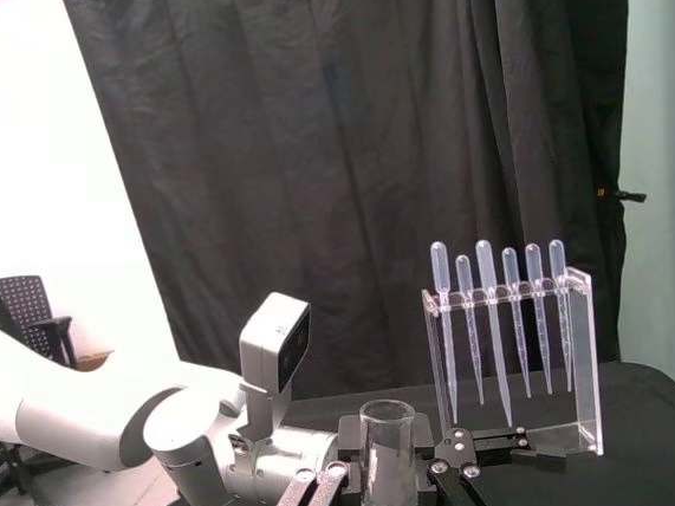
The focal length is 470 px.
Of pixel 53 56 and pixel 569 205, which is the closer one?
pixel 569 205

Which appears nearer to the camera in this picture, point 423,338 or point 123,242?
point 423,338

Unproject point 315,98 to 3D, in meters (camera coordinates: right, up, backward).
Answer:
(-0.054, 0.380, -1.159)

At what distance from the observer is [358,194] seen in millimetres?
1164

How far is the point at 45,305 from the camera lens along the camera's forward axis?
2565 mm

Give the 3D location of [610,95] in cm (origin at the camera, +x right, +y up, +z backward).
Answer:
(55.5, 32.2, -92.7)

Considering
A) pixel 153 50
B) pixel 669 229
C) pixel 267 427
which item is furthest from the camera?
pixel 153 50

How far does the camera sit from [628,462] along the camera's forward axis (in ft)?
1.458

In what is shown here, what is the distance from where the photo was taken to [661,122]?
99.1 centimetres

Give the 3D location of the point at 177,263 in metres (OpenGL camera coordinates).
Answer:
(-0.477, -0.031, -1.412)

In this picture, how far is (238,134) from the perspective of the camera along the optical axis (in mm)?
1256

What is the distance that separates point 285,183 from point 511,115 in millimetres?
634

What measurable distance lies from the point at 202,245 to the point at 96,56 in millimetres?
625

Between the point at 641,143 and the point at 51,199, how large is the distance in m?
2.556

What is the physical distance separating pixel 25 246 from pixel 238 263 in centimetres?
183.8

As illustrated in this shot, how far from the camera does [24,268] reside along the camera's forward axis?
2575 mm

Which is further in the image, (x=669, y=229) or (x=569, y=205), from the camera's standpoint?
(x=669, y=229)

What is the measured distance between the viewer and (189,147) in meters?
1.319

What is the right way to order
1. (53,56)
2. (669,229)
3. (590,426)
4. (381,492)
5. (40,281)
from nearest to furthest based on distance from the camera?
(381,492), (590,426), (669,229), (53,56), (40,281)

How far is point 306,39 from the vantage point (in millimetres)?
1138

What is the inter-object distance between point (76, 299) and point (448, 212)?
2214 millimetres

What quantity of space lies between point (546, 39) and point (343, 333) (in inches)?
32.58

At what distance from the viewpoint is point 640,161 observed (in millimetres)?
1103
